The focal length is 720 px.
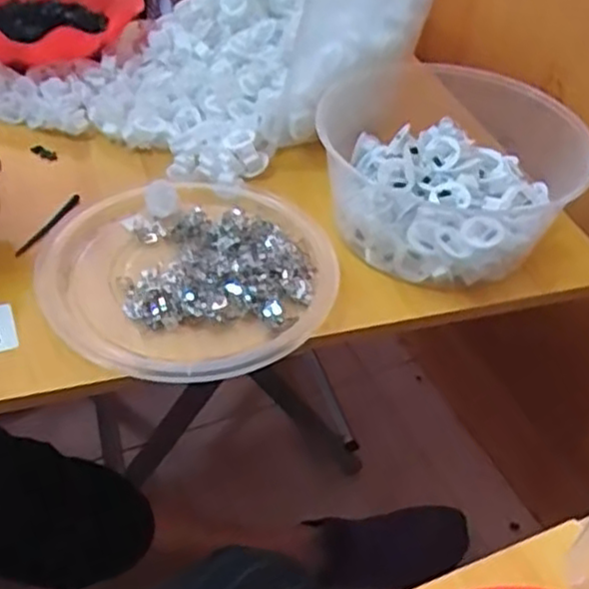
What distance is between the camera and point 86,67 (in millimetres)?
814

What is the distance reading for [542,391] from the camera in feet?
3.776

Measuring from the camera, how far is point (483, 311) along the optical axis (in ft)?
2.004

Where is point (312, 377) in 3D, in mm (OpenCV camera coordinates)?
(30, 139, 1190)

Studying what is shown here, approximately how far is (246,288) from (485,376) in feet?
2.320

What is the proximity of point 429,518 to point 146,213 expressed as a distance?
0.496 metres

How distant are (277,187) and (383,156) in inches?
4.79

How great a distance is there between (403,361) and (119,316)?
0.724 metres

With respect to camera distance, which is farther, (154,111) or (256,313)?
(154,111)

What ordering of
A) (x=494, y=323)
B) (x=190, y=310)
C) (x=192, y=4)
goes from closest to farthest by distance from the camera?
(x=190, y=310) → (x=192, y=4) → (x=494, y=323)

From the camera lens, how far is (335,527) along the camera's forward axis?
866mm

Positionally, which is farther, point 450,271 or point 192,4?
point 192,4

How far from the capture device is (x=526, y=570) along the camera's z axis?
423mm

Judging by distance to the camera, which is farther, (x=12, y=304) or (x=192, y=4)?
(x=192, y=4)

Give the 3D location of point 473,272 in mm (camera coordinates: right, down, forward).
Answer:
(147, -18, 593)

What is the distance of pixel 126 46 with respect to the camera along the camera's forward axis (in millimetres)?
867

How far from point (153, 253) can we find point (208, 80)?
279mm

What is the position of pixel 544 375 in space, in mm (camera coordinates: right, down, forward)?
(395, 129, 1144)

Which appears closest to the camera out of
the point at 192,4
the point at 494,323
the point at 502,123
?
the point at 502,123

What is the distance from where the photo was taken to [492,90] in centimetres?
67.9

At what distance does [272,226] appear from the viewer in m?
0.646

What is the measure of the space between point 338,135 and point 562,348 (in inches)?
23.88

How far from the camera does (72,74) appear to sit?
0.811 metres
